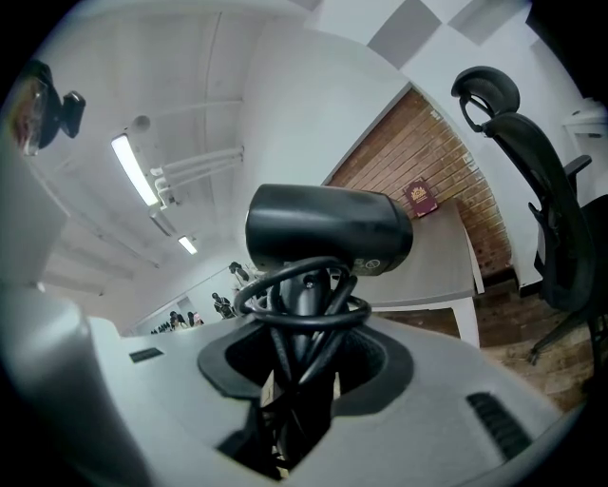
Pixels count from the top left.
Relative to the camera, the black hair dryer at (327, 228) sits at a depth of nine centimetres.
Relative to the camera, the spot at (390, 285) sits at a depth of forty-five centimetres.
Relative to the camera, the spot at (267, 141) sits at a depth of one hundred forty-five centimetres.
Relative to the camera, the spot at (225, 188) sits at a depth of two hundred eighty-nine centimetres.
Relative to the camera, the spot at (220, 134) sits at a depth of one hundred seventy-one centimetres.
